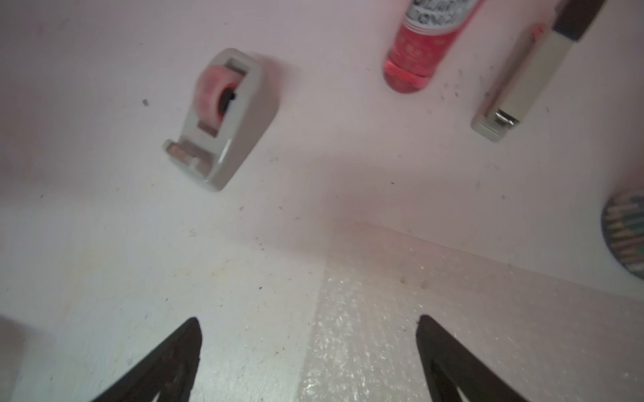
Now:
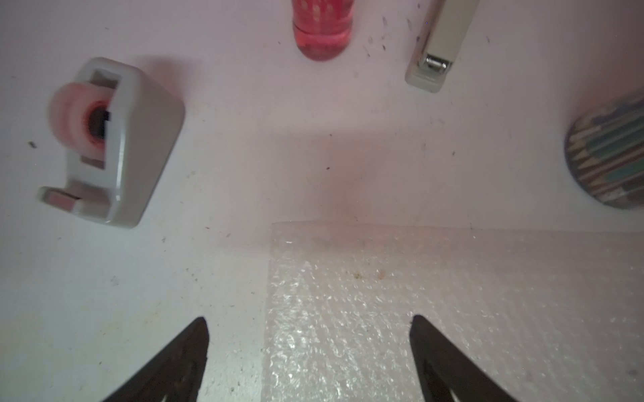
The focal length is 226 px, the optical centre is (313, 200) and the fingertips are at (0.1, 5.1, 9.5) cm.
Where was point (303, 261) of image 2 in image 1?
[359, 257]
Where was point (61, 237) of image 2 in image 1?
[155, 184]
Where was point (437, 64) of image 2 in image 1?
[505, 119]
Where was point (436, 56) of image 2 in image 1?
[506, 112]
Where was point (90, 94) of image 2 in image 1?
[228, 76]
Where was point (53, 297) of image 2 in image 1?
[138, 233]
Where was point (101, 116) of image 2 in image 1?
[229, 95]
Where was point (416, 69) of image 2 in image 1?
[483, 119]
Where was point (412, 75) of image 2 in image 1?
[478, 123]
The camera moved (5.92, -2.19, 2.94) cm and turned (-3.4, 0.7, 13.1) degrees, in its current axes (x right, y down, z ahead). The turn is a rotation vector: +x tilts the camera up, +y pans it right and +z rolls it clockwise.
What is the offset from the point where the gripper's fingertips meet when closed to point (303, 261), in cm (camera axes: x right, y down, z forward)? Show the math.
In image 1: (359, 257)
Lens distortion: small
With the camera's turn undone = (359, 257) rotated by (3.4, -0.7, -13.1) degrees = (366, 232)
Parallax in x = 366 − 303 = 63 px
Pixels from centre = 366 − 313 = 53 px
Depth = (focal length × move right − pixels from centre × move ahead) / parallax = (226 × 5.92 − 53 × 2.94) / 63 = (1337.92 − 155.82) / 63 = 1182.1 / 63 = 18.8 cm
Right of the camera ≈ -0.8 cm
Down from the camera ≈ 4.7 cm
From the fingertips = (right, down, depth) − fingertips = (-0.8, 4.7, 18.8) − (0.1, 5.1, 9.5) = (-0.9, -0.4, 9.3) cm
Is that point where the fingertips would close? no
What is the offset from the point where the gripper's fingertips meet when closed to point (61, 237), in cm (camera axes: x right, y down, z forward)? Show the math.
In image 1: (155, 184)
Lens distortion: small
With the camera's turn undone = (155, 184) rotated by (3.4, -0.7, -13.1) degrees = (150, 207)
Parallax in x = 150 − 61 = 89 px
Pixels from centre = 150 − 313 = -163 px
Depth = (focal length × move right − pixels from centre × move ahead) / parallax = (226 × 5.92 − (-163) × 2.94) / 89 = (1337.92 − (-479.22)) / 89 = 1817.14 / 89 = 20.4 cm
Right of the camera ≈ -22.8 cm
Down from the camera ≈ 3.1 cm
From the fingertips = (right, down, depth) − fingertips = (-22.8, 3.1, 20.4) − (0.1, 5.1, 9.5) = (-22.9, -2.0, 10.9) cm
Is that point where the fingertips would close? no
